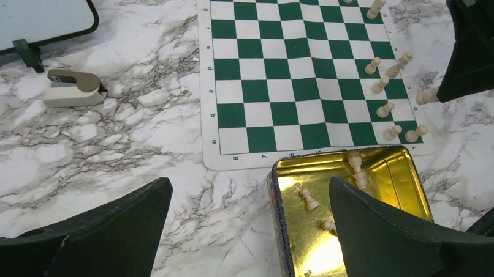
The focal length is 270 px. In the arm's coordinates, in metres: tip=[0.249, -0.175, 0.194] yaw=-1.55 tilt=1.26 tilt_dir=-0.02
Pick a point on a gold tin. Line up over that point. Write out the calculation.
Gold tin: at (314, 272)
Spot straight below the gripper: (235, 222)
Error right in the image ~ 0.093 m
Error up in the image ~ -0.056 m
Image right, in the arm's axes = (cos(yaw), sin(yaw)) = (cos(-1.55), sin(-1.55)) = (0.021, -1.000)
Image up, in the arm's axes = (-sin(yaw), cos(yaw)) = (1.000, 0.021)
Move = error right * image right + error up * image up = 0.093 * (0.021, -1.000) + (-0.056) * (1.000, 0.021) = (-0.054, -0.094) m
Target = tip + move = (0.249, -0.175) + (-0.054, -0.094) = (0.195, -0.269) m
Distance to move = sqrt((-0.054)**2 + (-0.094)**2) = 0.108 m
Lined up before moving (within 0.02 m)? 0.108 >= 0.02, so no
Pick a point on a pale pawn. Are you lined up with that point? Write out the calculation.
Pale pawn: at (412, 134)
Spot straight below the gripper: (235, 222)
Error right in the image ~ 0.250 m
Error up in the image ~ 0.123 m
Image right, in the arm's axes = (cos(yaw), sin(yaw)) = (cos(-1.55), sin(-1.55)) = (0.021, -1.000)
Image up, in the arm's axes = (-sin(yaw), cos(yaw)) = (1.000, 0.021)
Move = error right * image right + error up * image up = 0.250 * (0.021, -1.000) + 0.123 * (1.000, 0.021) = (0.128, -0.247) m
Target = tip + move = (0.249, -0.175) + (0.128, -0.247) = (0.377, -0.422) m
Distance to move = sqrt(0.128**2 + (-0.247)**2) = 0.278 m
Lined up (within 0.02 m)? 0.278 >= 0.02, so no
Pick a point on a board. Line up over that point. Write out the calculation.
Board: at (289, 102)
Spot straight below the gripper: (235, 222)
Error right in the image ~ 0.071 m
Error up in the image ~ 0.167 m
Image right, in the arm's axes = (cos(yaw), sin(yaw)) = (cos(-1.55), sin(-1.55)) = (0.021, -1.000)
Image up, in the arm's axes = (-sin(yaw), cos(yaw)) = (1.000, 0.021)
Move = error right * image right + error up * image up = 0.071 * (0.021, -1.000) + 0.167 * (1.000, 0.021) = (0.168, -0.067) m
Target = tip + move = (0.249, -0.175) + (0.168, -0.067) = (0.417, -0.242) m
Distance to move = sqrt(0.168**2 + (-0.067)**2) = 0.181 m
Lined up before moving (within 0.02 m)? 0.181 >= 0.02, so no
